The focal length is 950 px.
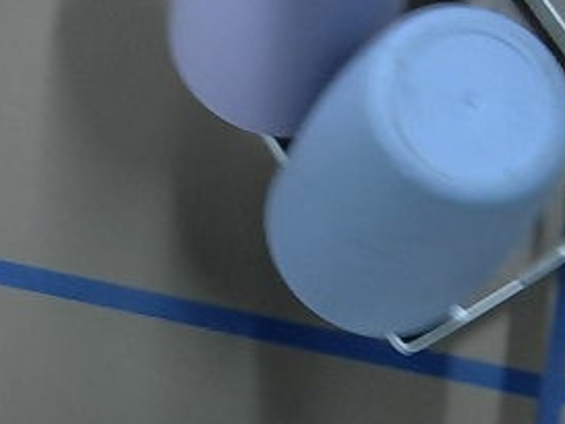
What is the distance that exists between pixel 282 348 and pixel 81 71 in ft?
0.475

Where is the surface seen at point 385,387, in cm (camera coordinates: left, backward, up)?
(-4.1, -37.5, -7.0)

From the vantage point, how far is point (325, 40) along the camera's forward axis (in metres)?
0.280

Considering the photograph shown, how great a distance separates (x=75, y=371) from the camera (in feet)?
1.240

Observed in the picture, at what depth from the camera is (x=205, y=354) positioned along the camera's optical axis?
37.9 cm

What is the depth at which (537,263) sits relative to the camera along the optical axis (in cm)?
38.4

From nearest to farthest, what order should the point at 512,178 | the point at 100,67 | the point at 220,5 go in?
the point at 512,178, the point at 220,5, the point at 100,67

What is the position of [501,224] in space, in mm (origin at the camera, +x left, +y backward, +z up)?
(-55, -238, -3)

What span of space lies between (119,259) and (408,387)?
0.128m

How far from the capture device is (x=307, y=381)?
37.6 cm

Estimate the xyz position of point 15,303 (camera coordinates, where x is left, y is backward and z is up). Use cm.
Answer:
(10.8, -38.5, -3.7)

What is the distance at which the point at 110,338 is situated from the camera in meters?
0.381

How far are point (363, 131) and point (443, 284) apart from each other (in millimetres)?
57

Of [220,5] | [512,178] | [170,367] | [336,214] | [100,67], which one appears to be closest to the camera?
[512,178]

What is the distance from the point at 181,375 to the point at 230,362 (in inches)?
0.80

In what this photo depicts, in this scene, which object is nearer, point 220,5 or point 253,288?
point 220,5

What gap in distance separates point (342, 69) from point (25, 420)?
192 millimetres

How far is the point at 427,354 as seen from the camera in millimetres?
378

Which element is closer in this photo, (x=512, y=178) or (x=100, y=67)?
(x=512, y=178)

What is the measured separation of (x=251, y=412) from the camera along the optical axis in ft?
1.225

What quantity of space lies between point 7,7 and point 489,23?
24.6cm

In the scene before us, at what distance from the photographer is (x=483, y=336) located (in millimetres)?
380
